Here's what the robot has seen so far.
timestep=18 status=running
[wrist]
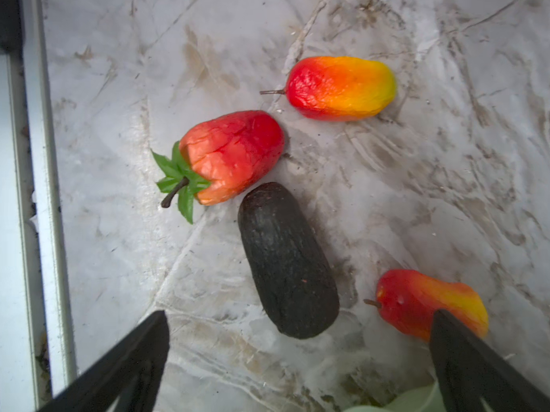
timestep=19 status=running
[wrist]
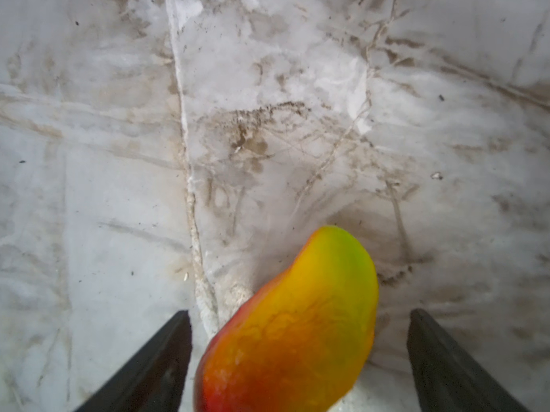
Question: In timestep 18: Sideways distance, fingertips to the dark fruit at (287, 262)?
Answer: 6 millimetres to the left

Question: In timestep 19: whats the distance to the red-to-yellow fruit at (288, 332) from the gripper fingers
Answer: 16 millimetres

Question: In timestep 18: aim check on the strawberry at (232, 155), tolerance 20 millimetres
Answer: no

